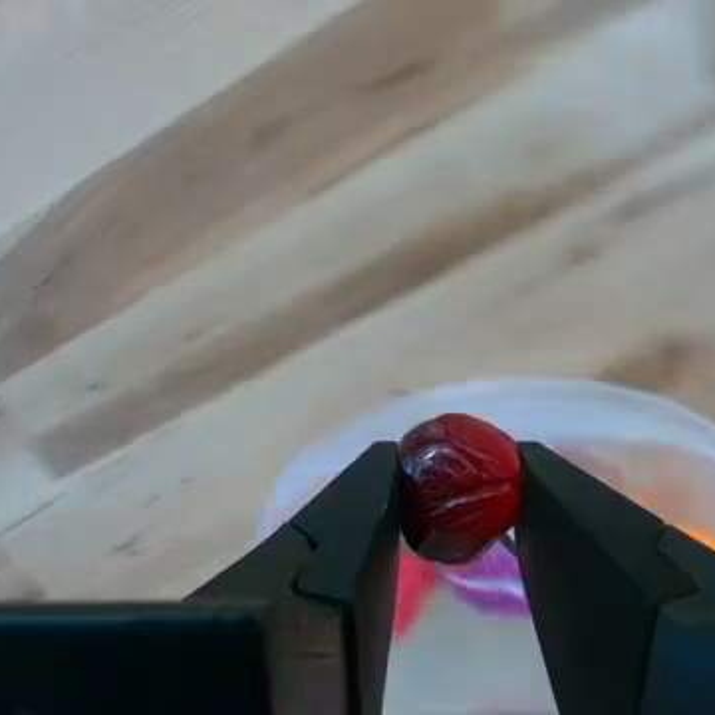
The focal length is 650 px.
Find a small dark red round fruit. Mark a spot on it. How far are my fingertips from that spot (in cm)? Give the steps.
Where the fingertips would meet: pixel (467, 475), depth ~ 11.0 cm
Small dark red round fruit: pixel (457, 455), depth ~ 9.3 cm
Forward = object depth - fingertip depth = 9.3 - 11.0 = -1.7 cm
Right of the fingertips ~ -0.3 cm
Down from the fingertips ~ -0.6 cm
Total distance = sqrt(forward**2 + right**2 + down**2) = sqrt((-1.7)**2 + (-0.3)**2 + (-0.6)**2) = 1.8 cm
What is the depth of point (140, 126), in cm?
21.0
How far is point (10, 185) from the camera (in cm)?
22.0
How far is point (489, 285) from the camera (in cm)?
21.7
